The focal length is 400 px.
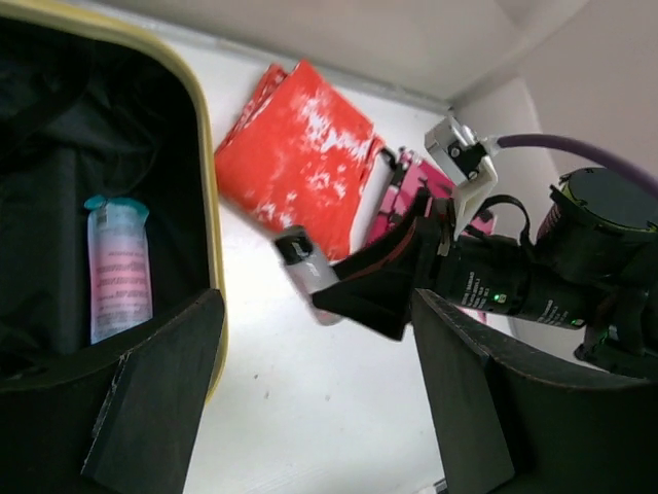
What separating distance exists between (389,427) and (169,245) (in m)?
0.401

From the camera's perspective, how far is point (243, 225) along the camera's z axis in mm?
557

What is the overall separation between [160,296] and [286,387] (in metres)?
0.196

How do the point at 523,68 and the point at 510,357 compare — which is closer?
the point at 510,357

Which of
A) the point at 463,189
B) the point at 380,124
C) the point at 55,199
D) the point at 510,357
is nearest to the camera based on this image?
the point at 510,357

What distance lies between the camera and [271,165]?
1.871ft

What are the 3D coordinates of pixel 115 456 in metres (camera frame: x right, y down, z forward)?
(-0.043, 0.040, 0.078)

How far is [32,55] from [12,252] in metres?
0.207

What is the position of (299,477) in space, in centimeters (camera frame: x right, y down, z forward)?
(-4.0, 27.7, 49.4)

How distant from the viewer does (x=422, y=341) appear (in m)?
0.136

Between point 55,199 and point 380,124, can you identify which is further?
point 380,124

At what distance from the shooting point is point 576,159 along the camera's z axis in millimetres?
791

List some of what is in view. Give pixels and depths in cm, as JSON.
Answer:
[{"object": "pink tube", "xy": [118, 268], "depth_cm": 41.1}]

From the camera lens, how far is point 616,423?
0.157 feet

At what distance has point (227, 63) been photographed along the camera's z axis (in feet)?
2.075

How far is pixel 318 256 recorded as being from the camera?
1.133ft

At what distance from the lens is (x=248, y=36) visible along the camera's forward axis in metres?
0.684

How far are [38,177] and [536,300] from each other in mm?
491
